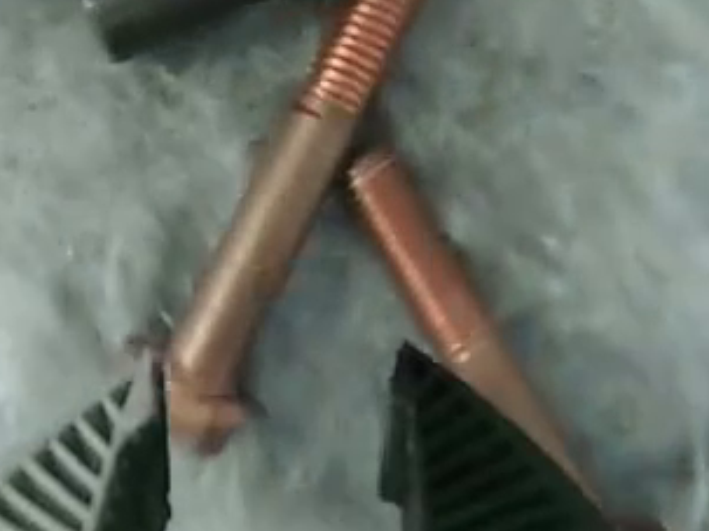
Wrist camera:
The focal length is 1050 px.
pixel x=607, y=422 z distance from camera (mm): 146
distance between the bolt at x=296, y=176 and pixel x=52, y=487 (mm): 51
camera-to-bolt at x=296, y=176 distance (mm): 134
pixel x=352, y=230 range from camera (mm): 141
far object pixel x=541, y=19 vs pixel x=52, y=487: pixel x=541, y=19
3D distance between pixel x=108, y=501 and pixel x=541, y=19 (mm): 82
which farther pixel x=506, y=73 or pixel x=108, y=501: pixel x=506, y=73
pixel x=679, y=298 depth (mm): 144
